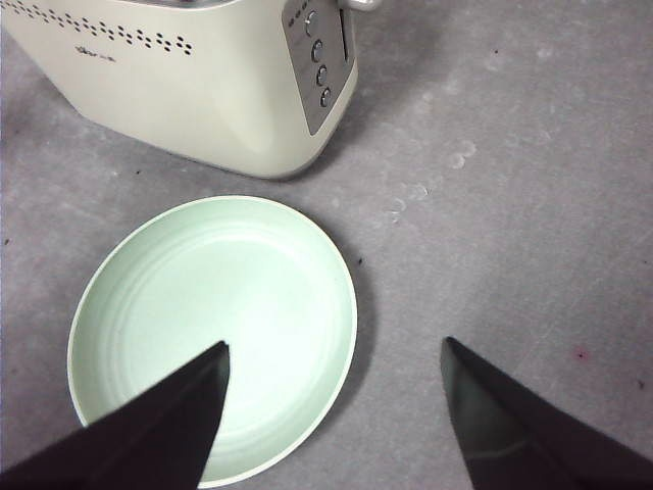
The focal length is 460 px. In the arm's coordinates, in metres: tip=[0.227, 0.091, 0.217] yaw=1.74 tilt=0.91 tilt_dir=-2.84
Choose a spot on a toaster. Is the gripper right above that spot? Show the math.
Toaster: pixel (239, 86)
Spot straight below the gripper: (384, 447)
Gap right in the picture ≈ -0.071 m
Gap up in the picture ≈ 0.187 m
Picture right, in the arm's axes = (cos(yaw), sin(yaw)) = (cos(1.74), sin(1.74)) = (-0.168, 0.986)
Picture up, in the arm's axes = (-sin(yaw), cos(yaw)) = (-0.986, -0.168)
Move = gap right × picture right + gap up × picture up = -0.071 × (-0.168, 0.986) + 0.187 × (-0.986, -0.168) = (-0.172, -0.101) m
Target = tip + move = (0.227, 0.091) + (-0.172, -0.101) = (0.055, -0.010) m
Distance to move = √((-0.172)² + (-0.101)²) = 0.199 m
Lined up (within 0.02 m)? 0.199 ≥ 0.02, so no
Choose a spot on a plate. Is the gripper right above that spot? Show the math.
Plate: pixel (241, 271)
Spot straight below the gripper: (384, 447)
Gap right in the picture ≈ -0.104 m
Gap up in the picture ≈ 0.124 m
Picture right, in the arm's axes = (cos(yaw), sin(yaw)) = (cos(1.74), sin(1.74)) = (-0.168, 0.986)
Picture up, in the arm's axes = (-sin(yaw), cos(yaw)) = (-0.986, -0.168)
Move = gap right × picture right + gap up × picture up = -0.104 × (-0.168, 0.986) + 0.124 × (-0.986, -0.168) = (-0.105, -0.123) m
Target = tip + move = (0.227, 0.091) + (-0.105, -0.123) = (0.122, -0.032) m
Distance to move = √((-0.105)² + (-0.123)²) = 0.162 m
Lined up (within 0.02 m)? 0.162 ≥ 0.02, so no
